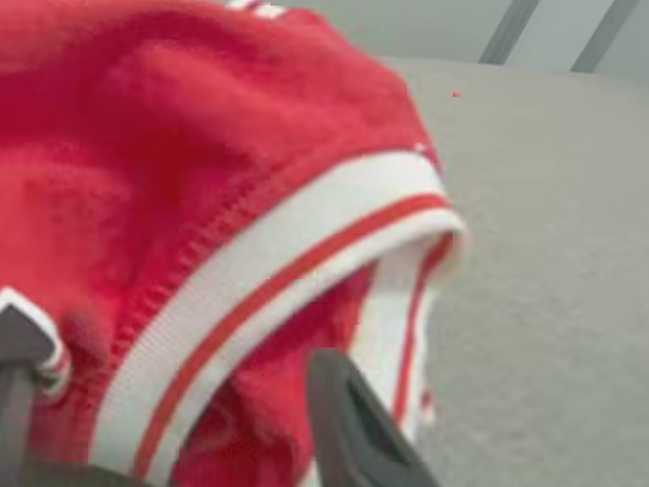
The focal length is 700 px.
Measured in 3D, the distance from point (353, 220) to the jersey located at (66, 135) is 5.0 cm.
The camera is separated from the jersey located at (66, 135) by 11.4 cm.
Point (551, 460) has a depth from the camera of 19.5 cm.
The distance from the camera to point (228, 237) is 11.6 cm.
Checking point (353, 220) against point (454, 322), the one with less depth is point (353, 220).
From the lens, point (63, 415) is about 11.8 cm away.
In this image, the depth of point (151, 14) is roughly 11.2 cm.
